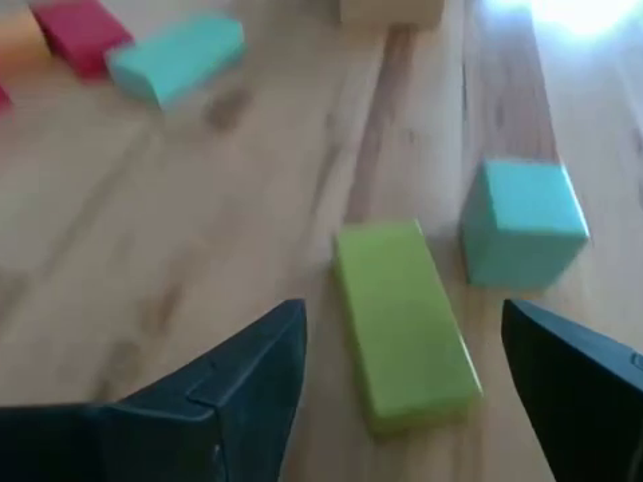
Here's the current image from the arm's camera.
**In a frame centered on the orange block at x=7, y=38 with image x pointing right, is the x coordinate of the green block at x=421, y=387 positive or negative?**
Positive.

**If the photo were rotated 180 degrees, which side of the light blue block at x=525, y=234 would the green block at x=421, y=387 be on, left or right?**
Right.

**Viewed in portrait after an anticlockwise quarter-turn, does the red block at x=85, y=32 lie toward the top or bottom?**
Bottom.

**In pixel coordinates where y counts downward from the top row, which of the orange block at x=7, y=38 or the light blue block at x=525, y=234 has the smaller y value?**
The orange block.

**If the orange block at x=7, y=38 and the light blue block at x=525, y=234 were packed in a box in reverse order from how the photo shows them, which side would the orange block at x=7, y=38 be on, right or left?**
Right.

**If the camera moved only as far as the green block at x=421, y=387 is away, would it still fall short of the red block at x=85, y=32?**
Yes.

